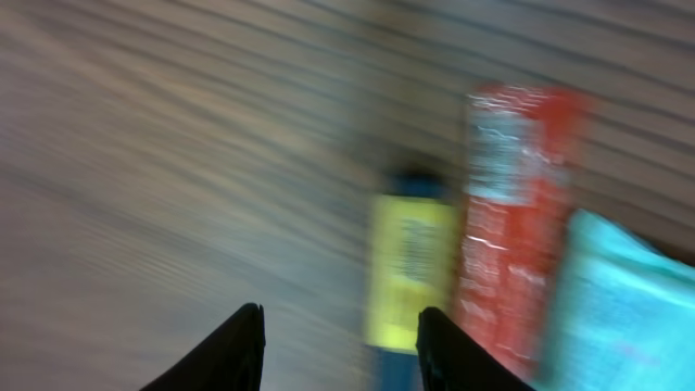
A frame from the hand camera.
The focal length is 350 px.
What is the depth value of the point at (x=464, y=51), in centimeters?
Estimated at 12.6 cm.
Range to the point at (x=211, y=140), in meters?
Around 0.151 m.
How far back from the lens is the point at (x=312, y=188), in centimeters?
Close to 15.3 cm.
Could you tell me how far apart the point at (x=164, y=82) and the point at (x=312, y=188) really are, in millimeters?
Around 75 mm.
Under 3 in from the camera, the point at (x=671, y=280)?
no
